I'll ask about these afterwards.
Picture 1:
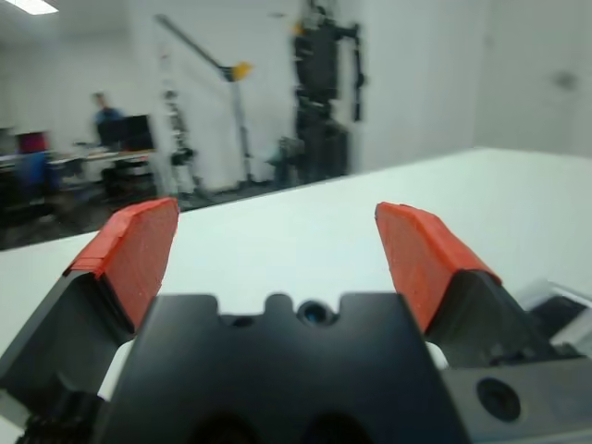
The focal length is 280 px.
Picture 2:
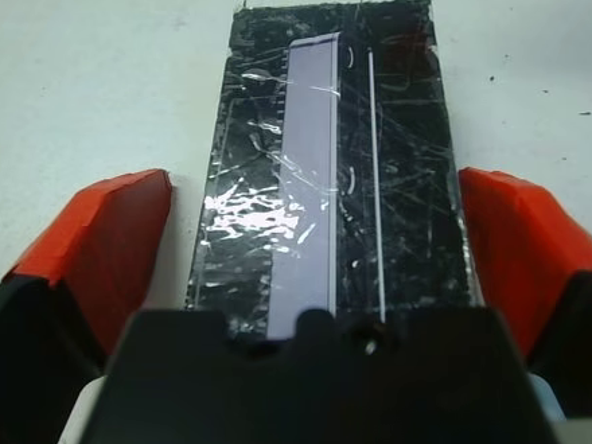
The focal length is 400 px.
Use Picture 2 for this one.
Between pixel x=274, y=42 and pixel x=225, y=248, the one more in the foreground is pixel x=225, y=248.
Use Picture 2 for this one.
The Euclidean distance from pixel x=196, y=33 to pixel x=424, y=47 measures 104 mm.
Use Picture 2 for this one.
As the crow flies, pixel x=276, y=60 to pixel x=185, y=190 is 53 mm.
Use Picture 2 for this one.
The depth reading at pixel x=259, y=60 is 130 mm.
